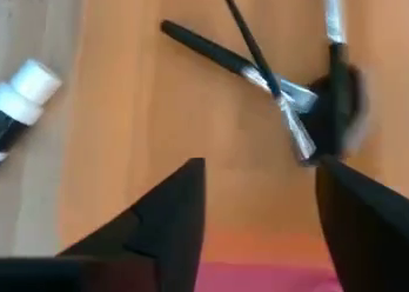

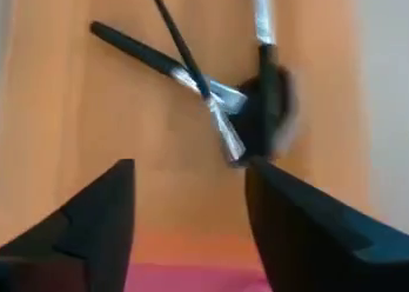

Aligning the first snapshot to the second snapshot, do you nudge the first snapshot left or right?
Left.
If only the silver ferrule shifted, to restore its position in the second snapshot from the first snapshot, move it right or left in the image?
Left.
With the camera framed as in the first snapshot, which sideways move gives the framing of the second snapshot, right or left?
Right.
